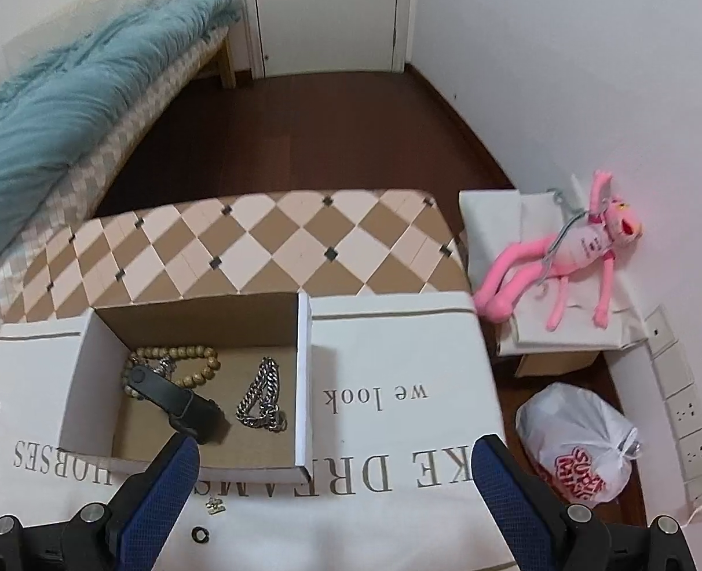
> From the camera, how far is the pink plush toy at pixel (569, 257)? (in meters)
0.659 m.
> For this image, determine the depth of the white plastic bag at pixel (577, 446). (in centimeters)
50.8 cm.
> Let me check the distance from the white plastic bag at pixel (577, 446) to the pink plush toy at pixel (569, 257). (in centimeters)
38.3 cm.
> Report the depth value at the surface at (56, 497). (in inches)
7.5 in.
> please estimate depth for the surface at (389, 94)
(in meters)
1.738 m.
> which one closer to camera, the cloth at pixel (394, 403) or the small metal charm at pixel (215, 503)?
The small metal charm.
